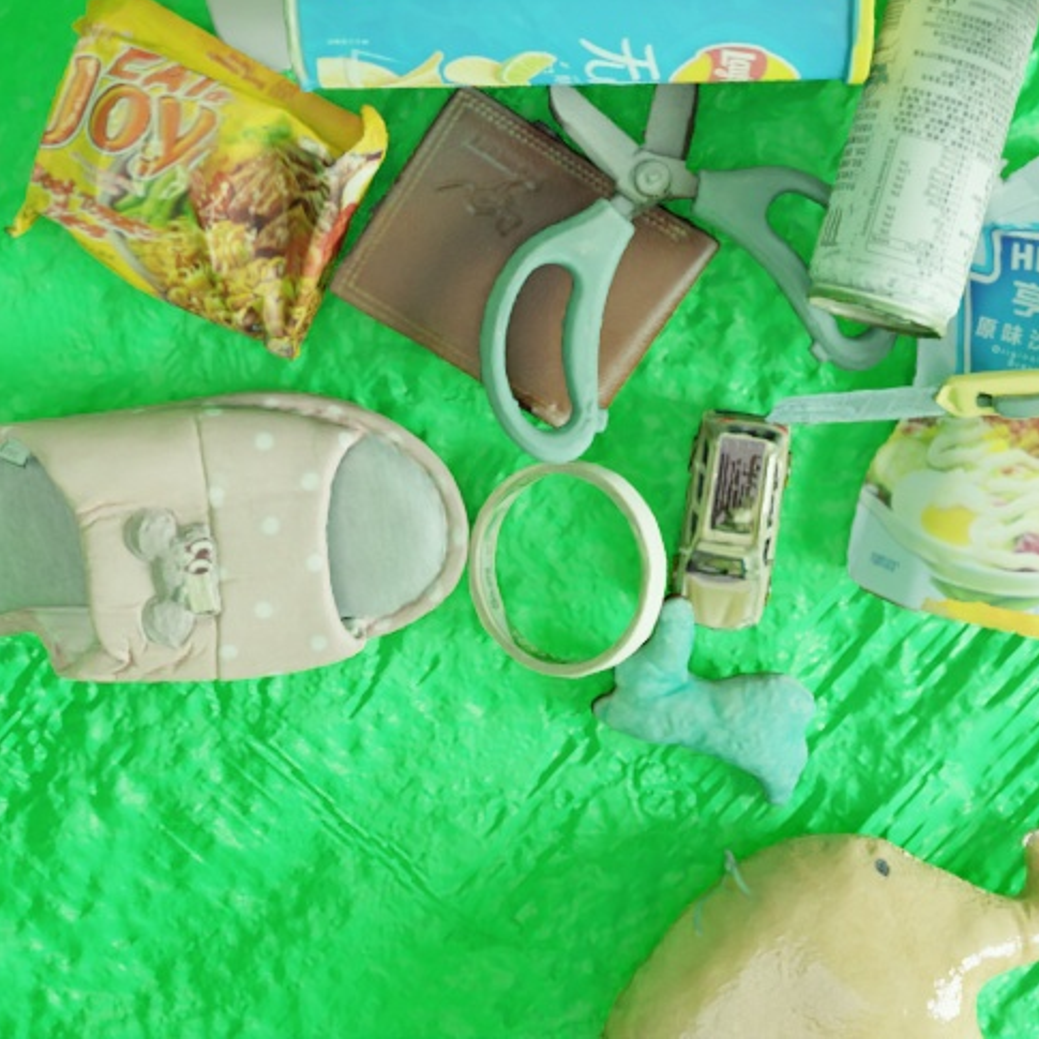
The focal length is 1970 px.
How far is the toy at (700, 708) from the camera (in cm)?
79.7
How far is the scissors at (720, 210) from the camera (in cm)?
76.4
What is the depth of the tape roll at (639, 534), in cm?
78.4
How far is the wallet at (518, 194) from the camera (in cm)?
77.9
